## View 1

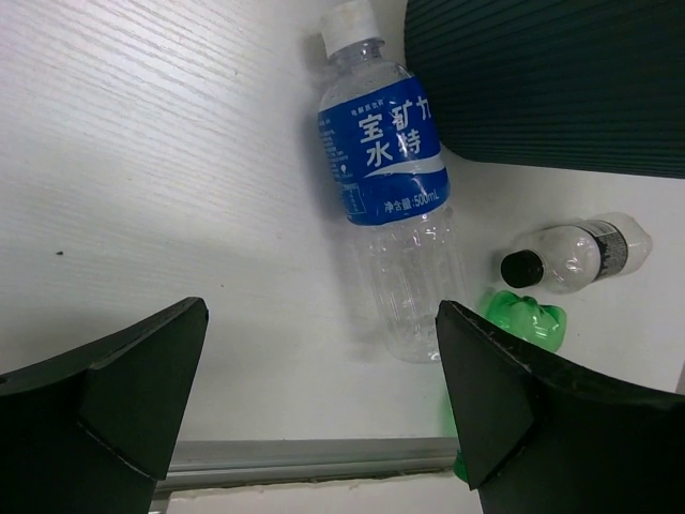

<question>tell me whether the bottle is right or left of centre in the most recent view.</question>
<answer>Right</answer>
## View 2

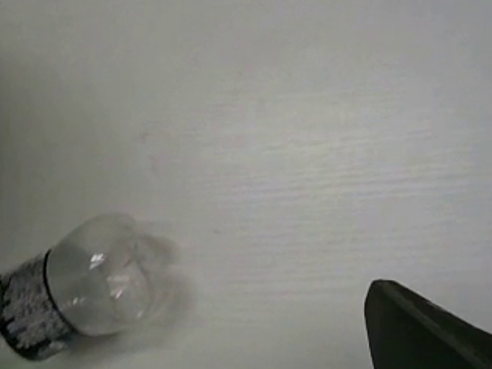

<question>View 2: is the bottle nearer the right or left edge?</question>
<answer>Left</answer>
